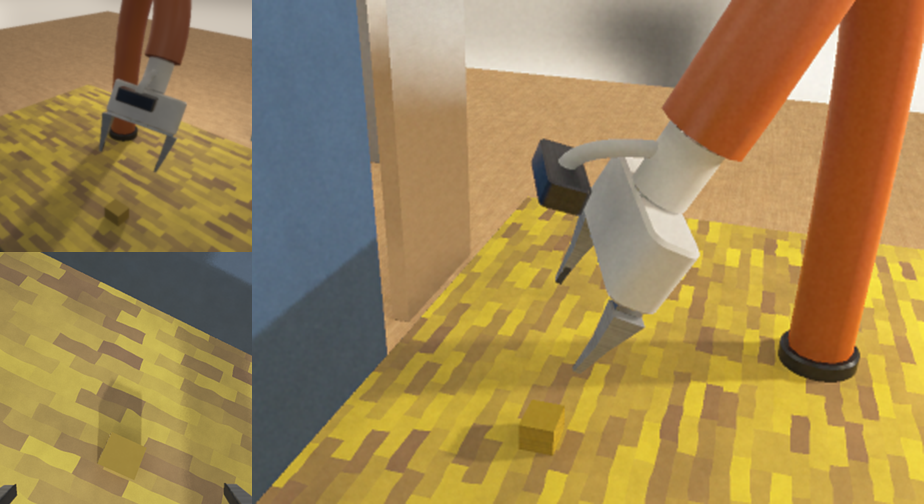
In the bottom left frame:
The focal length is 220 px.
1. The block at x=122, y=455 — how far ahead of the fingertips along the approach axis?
10.6 centimeters or so.
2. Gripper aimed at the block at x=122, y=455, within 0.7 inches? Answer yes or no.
no
